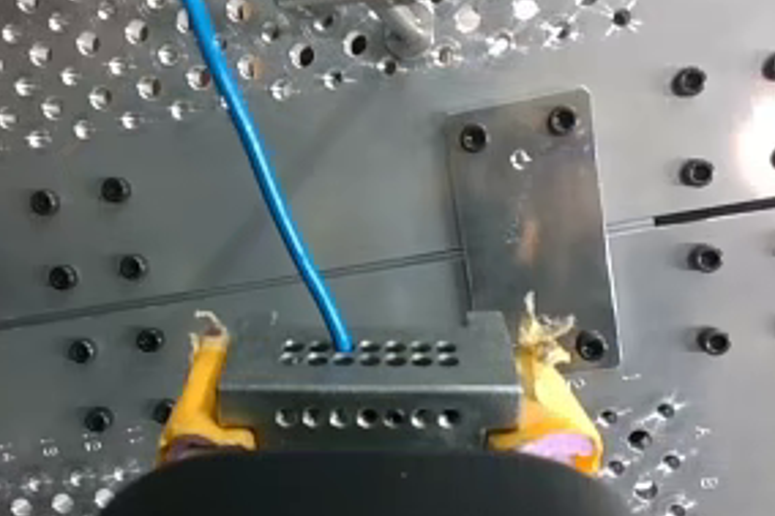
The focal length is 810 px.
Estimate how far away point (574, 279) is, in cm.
29.6
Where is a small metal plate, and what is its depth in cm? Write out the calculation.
Pixel: (522, 167)
Endpoints: (464, 244), (602, 226)
Size in the image = sqrt((602 - 464)**2 + (244 - 226)**2) = 139 px
True size ~ 4.9 cm
Distance = focal length * true size / size in the image = 810 * 4.9 / 139 = 28.6 cm
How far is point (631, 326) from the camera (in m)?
0.300
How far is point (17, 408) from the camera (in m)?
0.350
